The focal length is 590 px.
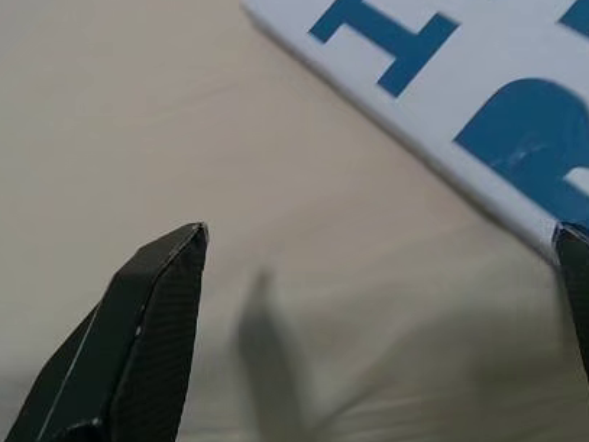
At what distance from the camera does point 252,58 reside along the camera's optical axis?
0.17 meters

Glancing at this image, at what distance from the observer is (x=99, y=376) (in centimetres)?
7.5

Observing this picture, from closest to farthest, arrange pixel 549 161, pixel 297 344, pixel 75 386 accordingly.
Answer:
pixel 75 386
pixel 549 161
pixel 297 344

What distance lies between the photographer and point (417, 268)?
0.435 feet

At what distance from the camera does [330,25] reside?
0.15 m

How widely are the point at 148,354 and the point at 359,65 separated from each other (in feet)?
0.30

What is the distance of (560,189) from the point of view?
112mm

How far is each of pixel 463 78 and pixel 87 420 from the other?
0.329 ft

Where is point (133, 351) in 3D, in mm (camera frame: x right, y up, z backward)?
(-20, -16, -78)

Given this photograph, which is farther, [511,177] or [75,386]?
[511,177]

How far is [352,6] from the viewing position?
0.499 feet

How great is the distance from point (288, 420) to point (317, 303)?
0.05m

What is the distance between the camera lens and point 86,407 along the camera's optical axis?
7.3 centimetres

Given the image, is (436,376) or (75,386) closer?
(75,386)

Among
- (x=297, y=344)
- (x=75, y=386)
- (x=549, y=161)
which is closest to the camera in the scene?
(x=75, y=386)

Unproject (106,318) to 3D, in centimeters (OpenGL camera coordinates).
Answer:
(-2.5, -1.3, -8.0)

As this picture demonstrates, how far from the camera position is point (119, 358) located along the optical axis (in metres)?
0.08

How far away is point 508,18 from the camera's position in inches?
4.95

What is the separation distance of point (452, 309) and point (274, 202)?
4.9cm

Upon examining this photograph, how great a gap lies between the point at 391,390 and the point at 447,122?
0.07 meters

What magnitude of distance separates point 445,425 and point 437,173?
7.9 centimetres

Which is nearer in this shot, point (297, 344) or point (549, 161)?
point (549, 161)

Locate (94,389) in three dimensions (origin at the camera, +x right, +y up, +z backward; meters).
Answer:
(-0.024, -0.020, -0.074)
